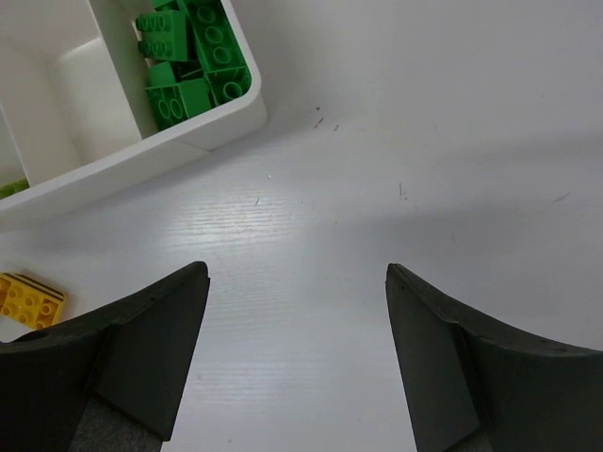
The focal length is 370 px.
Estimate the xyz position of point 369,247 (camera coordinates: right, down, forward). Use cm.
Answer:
(4.8, 1.9, 29.9)

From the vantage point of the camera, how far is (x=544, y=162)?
0.284 metres

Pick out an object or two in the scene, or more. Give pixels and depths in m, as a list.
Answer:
- green legos [188,66]: 0.275 m

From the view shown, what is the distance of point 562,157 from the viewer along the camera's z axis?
0.283 meters

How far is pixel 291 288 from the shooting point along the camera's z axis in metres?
0.306

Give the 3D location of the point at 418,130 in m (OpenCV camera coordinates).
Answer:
(0.086, -0.073, 0.291)

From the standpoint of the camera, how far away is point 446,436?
0.275 feet

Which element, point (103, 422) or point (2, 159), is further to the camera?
point (2, 159)

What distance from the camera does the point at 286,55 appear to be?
297mm

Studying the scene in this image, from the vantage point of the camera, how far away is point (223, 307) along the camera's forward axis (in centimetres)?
31.2

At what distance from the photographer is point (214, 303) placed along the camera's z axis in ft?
1.026

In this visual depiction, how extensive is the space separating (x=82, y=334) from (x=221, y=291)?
0.240m

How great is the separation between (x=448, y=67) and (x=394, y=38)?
0.049 metres

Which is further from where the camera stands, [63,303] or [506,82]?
[63,303]

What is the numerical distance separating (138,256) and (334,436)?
0.743 ft

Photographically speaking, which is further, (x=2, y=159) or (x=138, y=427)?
(x=2, y=159)

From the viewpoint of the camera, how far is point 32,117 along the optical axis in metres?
0.272

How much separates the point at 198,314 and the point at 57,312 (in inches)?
9.62
